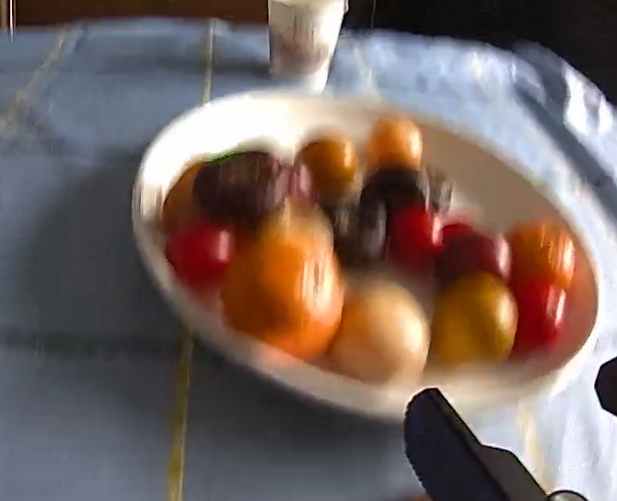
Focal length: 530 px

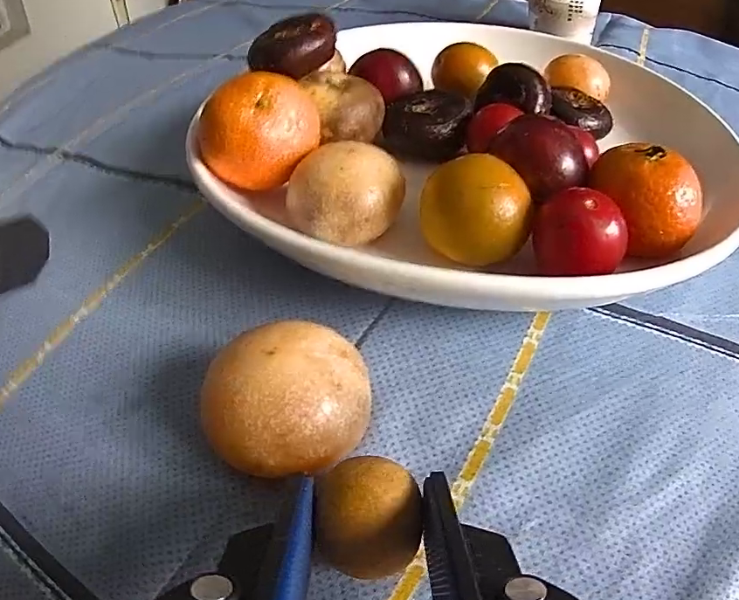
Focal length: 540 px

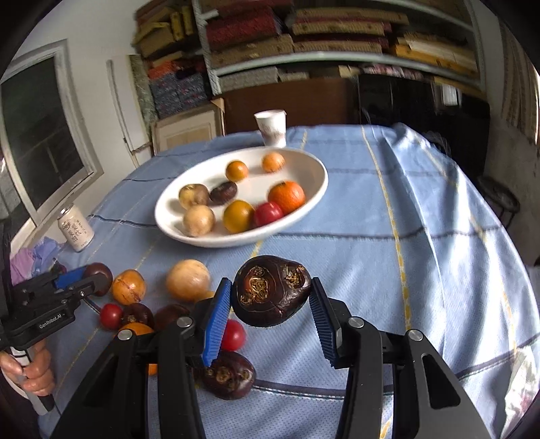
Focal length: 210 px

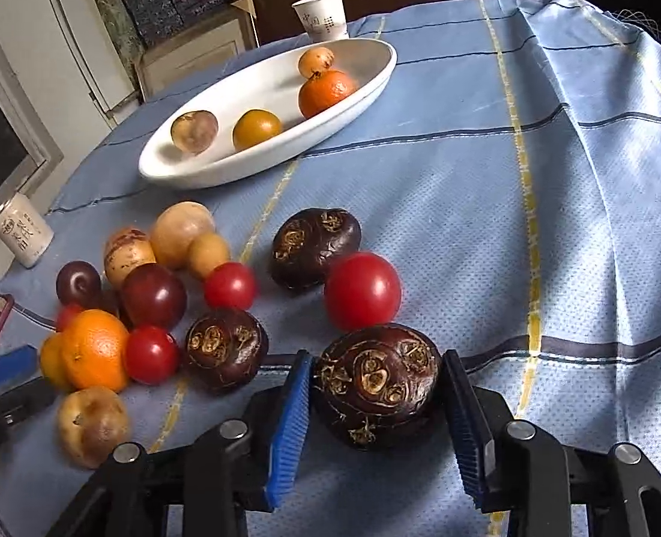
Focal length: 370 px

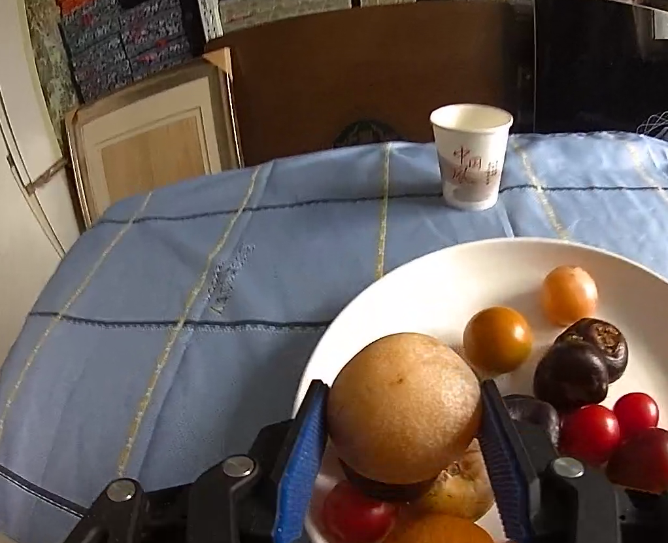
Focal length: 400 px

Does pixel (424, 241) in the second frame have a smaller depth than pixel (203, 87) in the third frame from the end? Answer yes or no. Yes
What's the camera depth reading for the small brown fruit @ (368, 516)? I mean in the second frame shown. 0.108 m
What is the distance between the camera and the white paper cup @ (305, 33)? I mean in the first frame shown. 0.426 m
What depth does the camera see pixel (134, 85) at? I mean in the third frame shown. 1.063 m
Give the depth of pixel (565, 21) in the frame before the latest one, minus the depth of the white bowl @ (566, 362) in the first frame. 0.103 m
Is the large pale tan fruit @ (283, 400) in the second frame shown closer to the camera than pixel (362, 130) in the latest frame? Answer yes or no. Yes
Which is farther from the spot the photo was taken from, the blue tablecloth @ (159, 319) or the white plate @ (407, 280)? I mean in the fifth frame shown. The blue tablecloth
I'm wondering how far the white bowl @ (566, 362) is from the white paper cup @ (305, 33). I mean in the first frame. 0.336 m
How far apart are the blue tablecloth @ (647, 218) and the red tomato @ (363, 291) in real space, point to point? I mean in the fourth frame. 0.146 m
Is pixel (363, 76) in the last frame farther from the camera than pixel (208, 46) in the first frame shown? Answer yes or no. Yes
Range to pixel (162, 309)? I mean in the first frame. 0.239 m
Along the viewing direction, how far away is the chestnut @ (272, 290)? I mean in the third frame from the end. 0.110 m
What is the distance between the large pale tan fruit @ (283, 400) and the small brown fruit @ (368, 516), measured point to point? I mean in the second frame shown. 0.036 m
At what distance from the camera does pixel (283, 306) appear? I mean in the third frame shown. 0.106 m
